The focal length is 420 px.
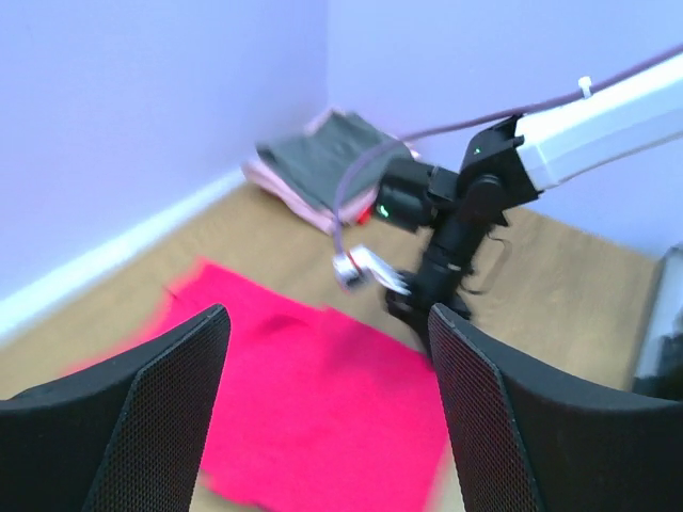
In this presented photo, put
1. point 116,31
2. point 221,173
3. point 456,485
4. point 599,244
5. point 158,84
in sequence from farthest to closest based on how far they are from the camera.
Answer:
point 221,173
point 599,244
point 158,84
point 116,31
point 456,485

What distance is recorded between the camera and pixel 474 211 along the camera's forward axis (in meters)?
0.393

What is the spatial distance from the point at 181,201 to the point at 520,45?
2.067 ft

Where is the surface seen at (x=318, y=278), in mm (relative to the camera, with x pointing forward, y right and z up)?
(644, -40, -27)

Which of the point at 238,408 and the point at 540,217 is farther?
the point at 540,217

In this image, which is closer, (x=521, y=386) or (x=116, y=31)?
(x=521, y=386)

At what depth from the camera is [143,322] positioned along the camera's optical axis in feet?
1.896

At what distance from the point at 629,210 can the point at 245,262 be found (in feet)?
2.140

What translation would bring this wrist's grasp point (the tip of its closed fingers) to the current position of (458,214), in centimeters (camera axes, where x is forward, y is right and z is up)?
(26.0, 11.8, 6.4)

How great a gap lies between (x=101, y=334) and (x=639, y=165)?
0.847 meters

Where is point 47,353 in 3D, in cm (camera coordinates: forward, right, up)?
(53.8, -38.7, -12.1)

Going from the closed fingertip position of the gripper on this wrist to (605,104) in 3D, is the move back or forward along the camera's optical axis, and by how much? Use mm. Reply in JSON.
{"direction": "forward", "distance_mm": 160}

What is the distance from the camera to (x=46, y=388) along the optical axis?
0.077m

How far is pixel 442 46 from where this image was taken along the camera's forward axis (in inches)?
29.27

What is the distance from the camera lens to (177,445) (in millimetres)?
105

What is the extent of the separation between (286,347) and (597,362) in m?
0.414

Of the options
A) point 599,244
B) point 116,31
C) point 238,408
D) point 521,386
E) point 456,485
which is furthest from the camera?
point 599,244

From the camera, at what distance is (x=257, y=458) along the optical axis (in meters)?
0.449

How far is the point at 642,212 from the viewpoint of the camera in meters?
0.698

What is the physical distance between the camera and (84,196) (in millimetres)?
603

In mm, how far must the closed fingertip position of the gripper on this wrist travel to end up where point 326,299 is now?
469

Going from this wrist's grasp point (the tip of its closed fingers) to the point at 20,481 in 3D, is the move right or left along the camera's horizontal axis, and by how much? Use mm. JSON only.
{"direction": "left", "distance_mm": 39}

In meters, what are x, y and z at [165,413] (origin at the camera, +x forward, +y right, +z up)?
(0.098, -0.042, -0.036)

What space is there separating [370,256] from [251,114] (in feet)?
1.570

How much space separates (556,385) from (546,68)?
73.4 cm

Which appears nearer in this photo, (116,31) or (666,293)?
(116,31)

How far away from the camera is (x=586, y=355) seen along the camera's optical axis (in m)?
0.560
